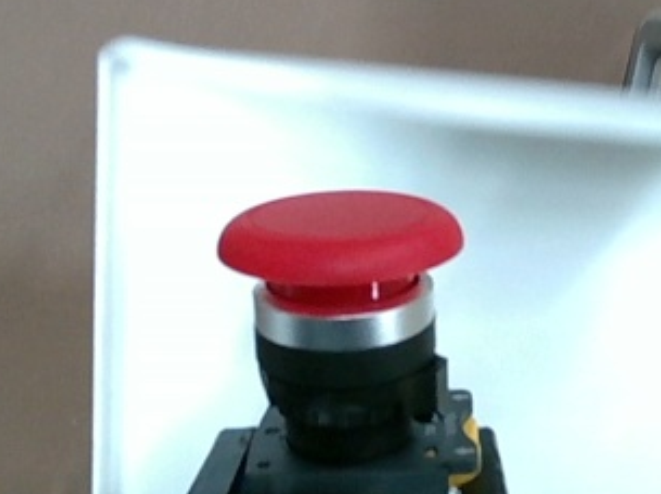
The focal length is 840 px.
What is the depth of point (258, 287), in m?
0.137
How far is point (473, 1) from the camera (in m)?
0.360
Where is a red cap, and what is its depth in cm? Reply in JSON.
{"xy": [341, 239], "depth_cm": 13.0}
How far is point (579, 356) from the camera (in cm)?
27.1
